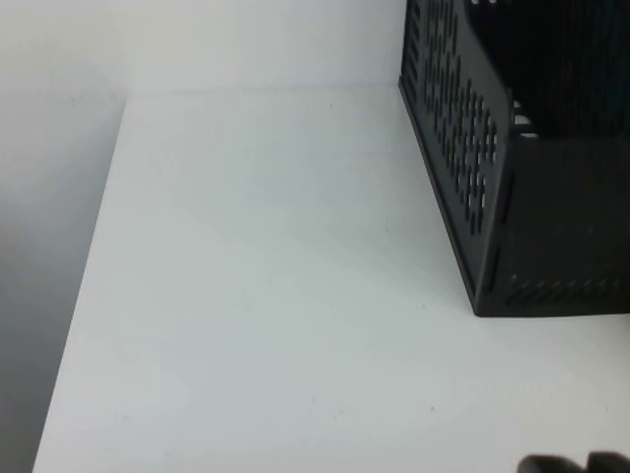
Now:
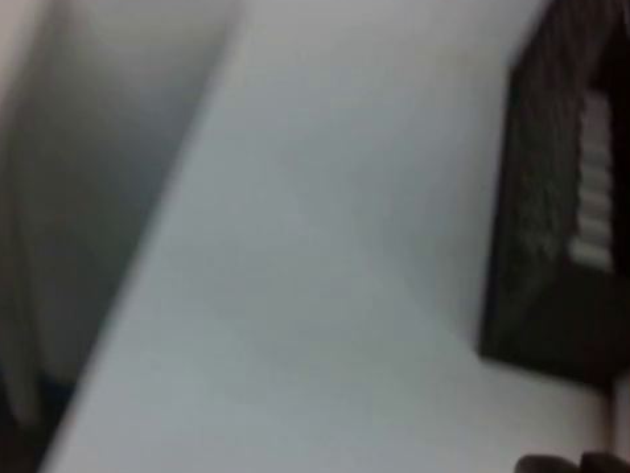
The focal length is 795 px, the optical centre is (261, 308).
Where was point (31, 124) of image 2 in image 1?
out of view
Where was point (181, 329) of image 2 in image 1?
[132, 357]
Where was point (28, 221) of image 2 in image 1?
out of view
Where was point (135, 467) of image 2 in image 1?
out of view
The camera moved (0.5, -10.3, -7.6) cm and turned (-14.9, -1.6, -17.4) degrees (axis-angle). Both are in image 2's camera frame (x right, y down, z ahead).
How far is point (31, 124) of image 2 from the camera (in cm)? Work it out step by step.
Same point in image 1: out of view, so can't triangulate
Depth ≈ 75.0 cm
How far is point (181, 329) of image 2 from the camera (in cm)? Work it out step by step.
Same point in image 1: (132, 357)
Lens distortion: small
Without the rotation = (132, 357) rotated by (14.9, 1.6, 17.4) degrees = (174, 113)
Shift in y = 113 - 329 = -216 px
Pixels from centre = 113 - 308 = -195 px
Depth = (focal length × move down - pixels from centre × move ahead) / shift = (795 × (-10.3) - (-195) × (-7.6)) / (-216) = (-8188.5 - 1482) / (-216) = -9670.5 / (-216) = 44.8 cm
